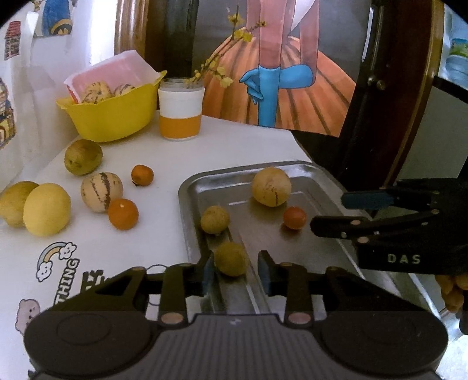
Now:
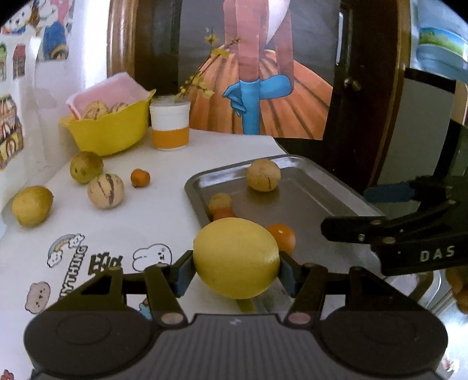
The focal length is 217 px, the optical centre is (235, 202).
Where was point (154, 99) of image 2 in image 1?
[163, 82]
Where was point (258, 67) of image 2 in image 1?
[280, 54]
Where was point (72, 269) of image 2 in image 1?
[63, 288]
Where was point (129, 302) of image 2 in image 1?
hidden
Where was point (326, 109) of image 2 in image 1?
[346, 105]
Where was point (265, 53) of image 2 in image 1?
[289, 40]
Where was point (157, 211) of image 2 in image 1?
[159, 220]
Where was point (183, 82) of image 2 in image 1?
[198, 64]
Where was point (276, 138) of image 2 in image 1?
[293, 130]
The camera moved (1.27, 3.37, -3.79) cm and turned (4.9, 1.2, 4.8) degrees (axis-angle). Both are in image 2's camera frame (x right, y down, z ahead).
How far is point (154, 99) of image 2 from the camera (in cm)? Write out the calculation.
Match in image 1: (163, 82)
Lens distortion: too large to triangulate
Estimated depth ≈ 37.8 cm
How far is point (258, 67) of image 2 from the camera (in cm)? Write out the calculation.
Match in image 1: (280, 54)
Lens distortion: too large to triangulate
Estimated depth ≈ 65.5 cm
